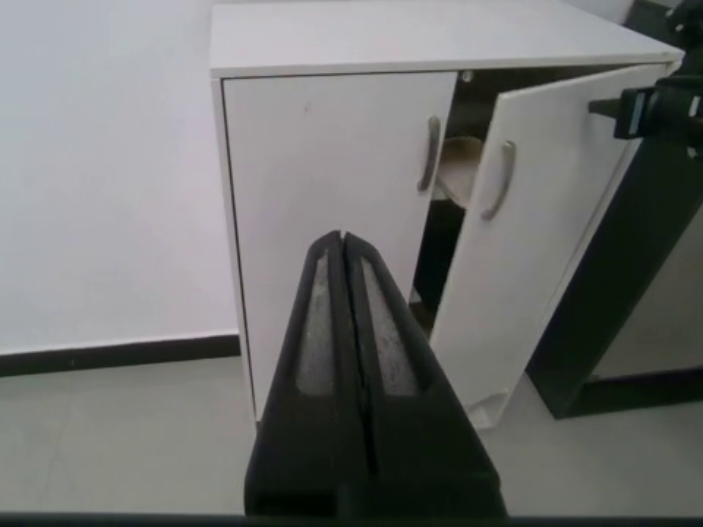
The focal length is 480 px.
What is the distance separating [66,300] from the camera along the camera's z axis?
3.204ft

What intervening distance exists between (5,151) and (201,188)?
1.082 feet

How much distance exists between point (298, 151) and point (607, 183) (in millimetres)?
442

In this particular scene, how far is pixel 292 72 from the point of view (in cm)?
48.7

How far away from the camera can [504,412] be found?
115.6 cm

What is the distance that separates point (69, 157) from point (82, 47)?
0.192 m

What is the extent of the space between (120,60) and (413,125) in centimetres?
47.6

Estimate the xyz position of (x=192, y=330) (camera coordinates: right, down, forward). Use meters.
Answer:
(-0.382, 0.160, 1.111)

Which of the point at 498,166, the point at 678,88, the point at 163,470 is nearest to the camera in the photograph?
the point at 678,88

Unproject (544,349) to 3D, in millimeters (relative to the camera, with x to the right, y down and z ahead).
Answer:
(436, 197, 1140)

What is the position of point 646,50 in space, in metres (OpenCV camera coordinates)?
(0.338, -0.246, 0.590)

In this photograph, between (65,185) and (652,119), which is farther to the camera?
(65,185)

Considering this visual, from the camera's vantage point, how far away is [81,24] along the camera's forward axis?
0.665m

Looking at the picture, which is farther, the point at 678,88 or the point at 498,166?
the point at 498,166

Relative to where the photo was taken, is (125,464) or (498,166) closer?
(498,166)

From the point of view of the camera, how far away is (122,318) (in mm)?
1041

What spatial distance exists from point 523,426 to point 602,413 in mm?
205

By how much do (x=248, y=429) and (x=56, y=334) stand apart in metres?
0.493

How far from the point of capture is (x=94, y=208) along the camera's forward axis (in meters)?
0.853

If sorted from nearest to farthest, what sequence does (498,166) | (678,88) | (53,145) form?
(678,88), (498,166), (53,145)

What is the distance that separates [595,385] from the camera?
109.6 centimetres

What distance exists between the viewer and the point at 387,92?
1.742 ft

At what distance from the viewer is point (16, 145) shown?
0.749 metres
